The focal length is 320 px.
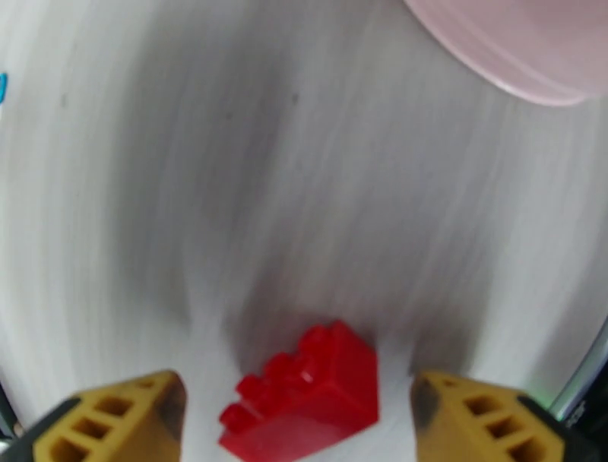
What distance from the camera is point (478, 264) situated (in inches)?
3.20

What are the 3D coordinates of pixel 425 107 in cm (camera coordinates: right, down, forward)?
(3.3, -3.3, 7.4)

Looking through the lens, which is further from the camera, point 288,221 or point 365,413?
point 288,221

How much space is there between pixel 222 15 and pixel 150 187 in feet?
0.197

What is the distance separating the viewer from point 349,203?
0.277ft

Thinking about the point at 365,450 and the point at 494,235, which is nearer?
the point at 494,235

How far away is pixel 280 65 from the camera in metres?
0.079

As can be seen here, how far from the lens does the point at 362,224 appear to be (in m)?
0.085

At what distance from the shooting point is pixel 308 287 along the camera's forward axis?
92 mm

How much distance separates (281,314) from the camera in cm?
9.6

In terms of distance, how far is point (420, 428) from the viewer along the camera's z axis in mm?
80

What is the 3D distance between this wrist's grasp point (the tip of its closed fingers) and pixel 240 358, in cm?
2.7

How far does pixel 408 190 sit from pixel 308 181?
27 mm

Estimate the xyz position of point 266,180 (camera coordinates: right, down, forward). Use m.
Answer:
(-0.010, -0.015, 0.087)

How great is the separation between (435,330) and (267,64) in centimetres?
9.3

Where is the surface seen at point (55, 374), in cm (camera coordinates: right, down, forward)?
(-16.5, 9.5, 14.4)

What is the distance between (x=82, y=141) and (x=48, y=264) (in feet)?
0.222

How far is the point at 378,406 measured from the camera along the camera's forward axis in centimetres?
6.9

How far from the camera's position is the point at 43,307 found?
4.98 inches

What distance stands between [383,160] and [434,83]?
2.7 cm

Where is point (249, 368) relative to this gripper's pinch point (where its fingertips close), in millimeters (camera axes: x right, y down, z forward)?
(-20, -2, 14)

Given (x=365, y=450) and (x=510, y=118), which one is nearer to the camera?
(x=510, y=118)

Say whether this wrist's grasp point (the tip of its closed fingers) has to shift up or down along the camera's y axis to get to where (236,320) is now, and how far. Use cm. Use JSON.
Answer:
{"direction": "up", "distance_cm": 2.1}

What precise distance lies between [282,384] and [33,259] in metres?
0.146

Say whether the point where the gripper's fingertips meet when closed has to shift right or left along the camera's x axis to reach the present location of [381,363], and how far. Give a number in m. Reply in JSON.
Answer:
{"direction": "right", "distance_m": 0.024}
